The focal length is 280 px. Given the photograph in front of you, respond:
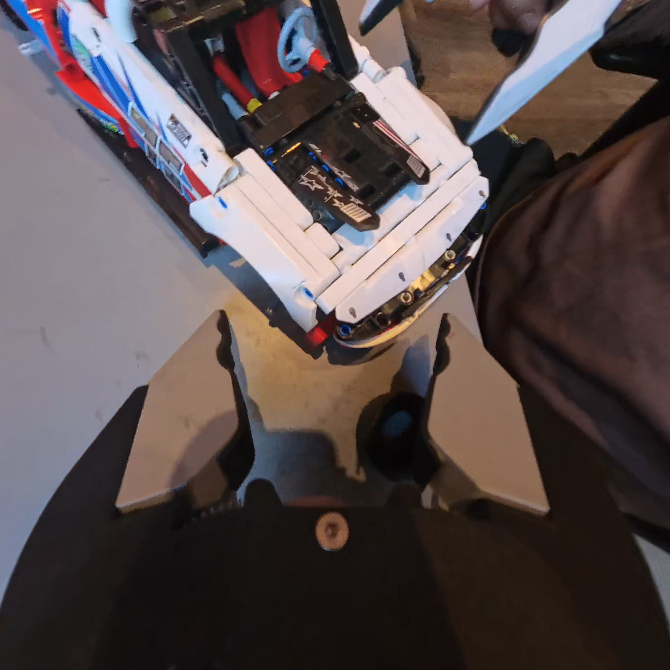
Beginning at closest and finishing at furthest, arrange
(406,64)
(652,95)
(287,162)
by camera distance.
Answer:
(287,162) < (406,64) < (652,95)

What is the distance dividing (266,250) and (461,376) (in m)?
0.09

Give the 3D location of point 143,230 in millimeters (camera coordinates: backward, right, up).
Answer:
(-150, -102, 56)

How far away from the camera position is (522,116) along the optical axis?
112.2 centimetres

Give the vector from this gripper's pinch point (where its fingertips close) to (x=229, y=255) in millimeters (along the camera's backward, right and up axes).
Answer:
(-5, -59, 30)

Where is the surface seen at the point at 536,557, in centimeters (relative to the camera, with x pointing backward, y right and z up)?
(-5.0, 3.6, -3.9)

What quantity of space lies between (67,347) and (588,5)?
0.28 meters

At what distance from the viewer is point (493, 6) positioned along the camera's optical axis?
0.601ft

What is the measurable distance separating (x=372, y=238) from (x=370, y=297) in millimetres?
26

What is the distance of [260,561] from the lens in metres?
0.05

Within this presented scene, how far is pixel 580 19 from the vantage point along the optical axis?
0.12m

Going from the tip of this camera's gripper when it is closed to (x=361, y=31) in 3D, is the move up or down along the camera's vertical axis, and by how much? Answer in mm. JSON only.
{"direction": "up", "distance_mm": 147}

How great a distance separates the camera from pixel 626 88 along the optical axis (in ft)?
4.16

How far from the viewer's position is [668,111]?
0.886 ft

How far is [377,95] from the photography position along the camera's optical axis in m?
0.13

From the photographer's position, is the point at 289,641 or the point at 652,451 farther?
the point at 652,451

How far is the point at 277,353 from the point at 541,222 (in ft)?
0.79

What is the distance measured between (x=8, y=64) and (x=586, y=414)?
41.7cm

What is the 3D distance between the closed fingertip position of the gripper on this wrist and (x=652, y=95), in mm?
404

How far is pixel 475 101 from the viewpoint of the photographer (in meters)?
1.10

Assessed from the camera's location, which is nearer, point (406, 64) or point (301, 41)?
point (301, 41)

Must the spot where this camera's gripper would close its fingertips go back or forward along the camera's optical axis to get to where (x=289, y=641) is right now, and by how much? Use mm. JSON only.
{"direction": "back", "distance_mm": 114}

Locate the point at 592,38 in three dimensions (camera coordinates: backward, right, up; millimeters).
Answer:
(-126, 115, 133)

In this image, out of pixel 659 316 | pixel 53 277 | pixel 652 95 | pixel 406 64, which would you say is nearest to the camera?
pixel 53 277

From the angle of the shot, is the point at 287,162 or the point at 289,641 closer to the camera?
the point at 289,641

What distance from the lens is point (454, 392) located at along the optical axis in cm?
8.4

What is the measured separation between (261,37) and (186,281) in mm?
115
